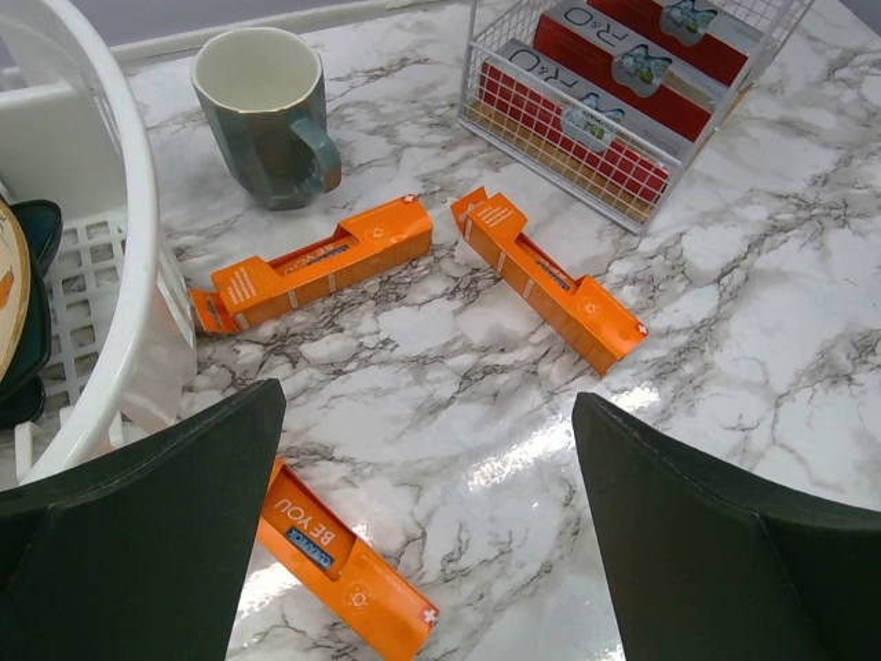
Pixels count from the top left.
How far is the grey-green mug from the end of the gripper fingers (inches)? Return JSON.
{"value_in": 12.6}
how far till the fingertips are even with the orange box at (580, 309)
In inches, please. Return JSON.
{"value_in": 7.1}
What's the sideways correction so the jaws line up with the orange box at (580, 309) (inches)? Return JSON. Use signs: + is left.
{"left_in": -4.1}
